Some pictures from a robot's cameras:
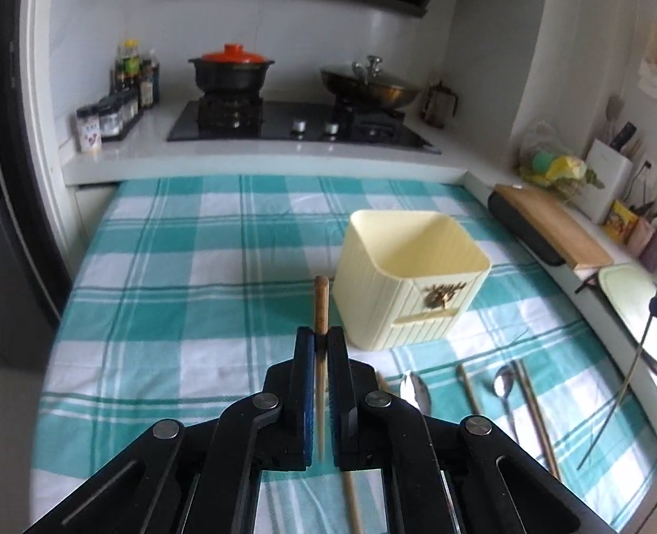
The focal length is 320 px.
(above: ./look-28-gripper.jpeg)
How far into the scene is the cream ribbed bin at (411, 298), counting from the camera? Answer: roughly 0.34 m
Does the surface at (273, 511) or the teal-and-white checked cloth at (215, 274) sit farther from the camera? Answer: the teal-and-white checked cloth at (215, 274)
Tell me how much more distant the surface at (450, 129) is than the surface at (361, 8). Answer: roughly 0.24 m
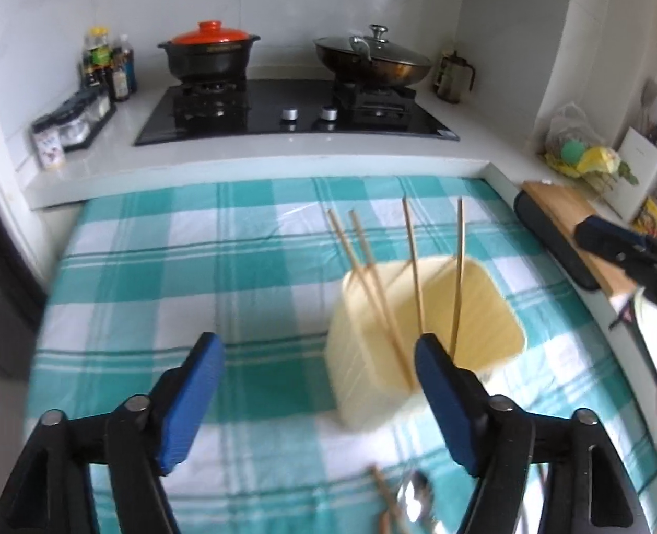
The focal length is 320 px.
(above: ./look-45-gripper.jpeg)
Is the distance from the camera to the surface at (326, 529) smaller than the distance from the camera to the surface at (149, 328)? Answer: yes
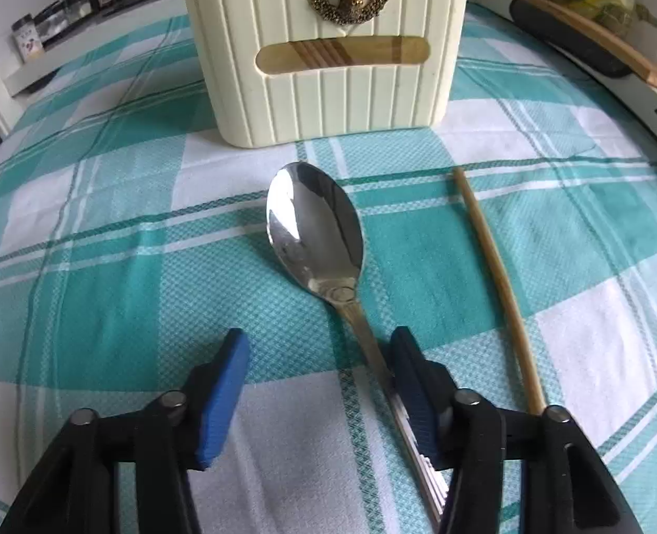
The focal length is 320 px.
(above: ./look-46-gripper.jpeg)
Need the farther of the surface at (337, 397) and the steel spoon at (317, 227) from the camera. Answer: the steel spoon at (317, 227)
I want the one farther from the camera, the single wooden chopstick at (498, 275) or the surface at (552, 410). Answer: the single wooden chopstick at (498, 275)
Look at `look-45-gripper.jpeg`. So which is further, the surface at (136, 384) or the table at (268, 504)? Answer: the surface at (136, 384)
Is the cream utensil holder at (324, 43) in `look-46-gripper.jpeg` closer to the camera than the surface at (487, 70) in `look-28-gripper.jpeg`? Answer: yes
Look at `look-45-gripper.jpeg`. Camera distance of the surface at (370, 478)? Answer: roughly 0.27 m
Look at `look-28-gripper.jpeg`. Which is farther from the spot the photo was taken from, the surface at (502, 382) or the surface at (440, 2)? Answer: the surface at (440, 2)
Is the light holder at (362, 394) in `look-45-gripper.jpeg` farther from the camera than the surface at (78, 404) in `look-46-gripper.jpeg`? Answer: yes
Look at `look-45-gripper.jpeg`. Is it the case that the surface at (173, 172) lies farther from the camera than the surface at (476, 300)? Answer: yes
